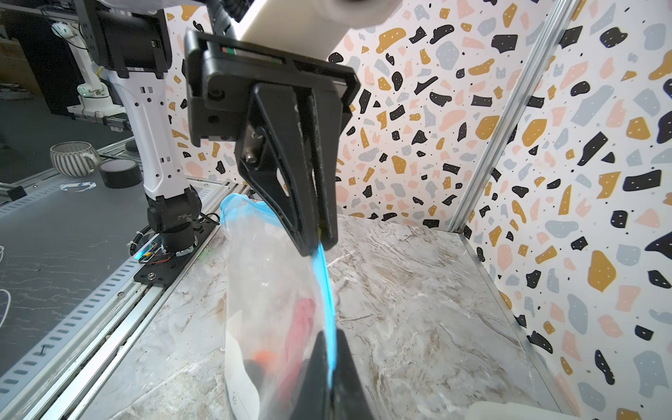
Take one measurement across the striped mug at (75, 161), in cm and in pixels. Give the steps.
Real span ≈ 10.7 cm
Edge pixels: (73, 141), (78, 177)
Span in pixels = √((78 − 73)² + (177 − 141)²) = 36 px
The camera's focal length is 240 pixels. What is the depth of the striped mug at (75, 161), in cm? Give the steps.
Depth = focal length × real span ÷ span in pixels = 240 × 10.7 ÷ 36 = 71.3 cm
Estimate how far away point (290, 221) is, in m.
0.129
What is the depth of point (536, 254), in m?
0.523
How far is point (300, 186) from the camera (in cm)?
11.8
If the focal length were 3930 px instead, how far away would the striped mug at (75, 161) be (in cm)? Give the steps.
Depth = focal length × real span ÷ span in pixels = 3930 × 10.7 ÷ 36 = 1168.1 cm
